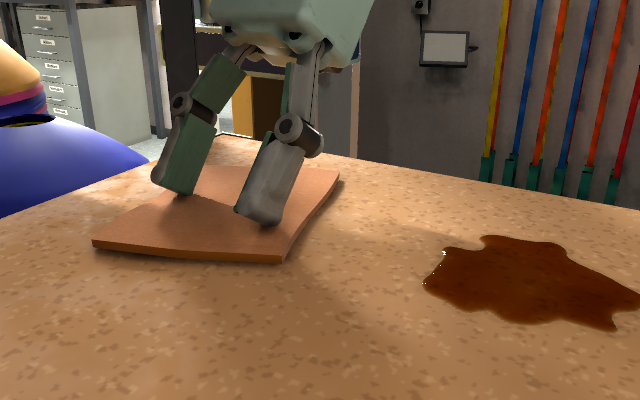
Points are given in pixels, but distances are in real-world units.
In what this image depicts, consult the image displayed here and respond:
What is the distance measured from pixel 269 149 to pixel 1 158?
0.246 m

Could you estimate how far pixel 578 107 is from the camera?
2238 millimetres

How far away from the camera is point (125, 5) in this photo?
3.150 m

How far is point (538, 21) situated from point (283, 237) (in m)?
2.199

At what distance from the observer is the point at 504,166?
231.7cm

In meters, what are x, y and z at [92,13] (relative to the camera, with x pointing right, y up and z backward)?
(-1.220, 1.000, -2.914)

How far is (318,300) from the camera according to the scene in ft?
0.742

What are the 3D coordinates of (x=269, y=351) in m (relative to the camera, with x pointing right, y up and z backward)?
(-0.018, -0.055, -0.196)

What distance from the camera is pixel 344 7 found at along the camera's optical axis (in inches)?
11.26

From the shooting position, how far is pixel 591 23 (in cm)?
197.6

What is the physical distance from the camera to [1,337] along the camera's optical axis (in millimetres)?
203

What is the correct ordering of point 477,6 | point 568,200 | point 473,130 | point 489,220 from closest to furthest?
point 489,220 < point 568,200 < point 477,6 < point 473,130

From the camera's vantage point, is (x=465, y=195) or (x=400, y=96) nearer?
(x=465, y=195)

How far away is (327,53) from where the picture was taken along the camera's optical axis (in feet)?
0.952

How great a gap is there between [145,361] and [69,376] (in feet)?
0.081

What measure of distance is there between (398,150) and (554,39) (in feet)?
2.943

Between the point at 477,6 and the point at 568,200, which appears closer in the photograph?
the point at 568,200

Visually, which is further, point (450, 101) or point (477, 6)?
point (450, 101)

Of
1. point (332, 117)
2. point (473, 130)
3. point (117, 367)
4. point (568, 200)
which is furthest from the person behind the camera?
point (473, 130)

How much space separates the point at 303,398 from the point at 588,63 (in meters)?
2.343

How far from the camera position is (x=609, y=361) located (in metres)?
0.192

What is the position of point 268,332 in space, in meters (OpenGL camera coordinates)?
(-0.020, -0.050, -0.206)

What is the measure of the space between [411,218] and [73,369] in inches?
7.23
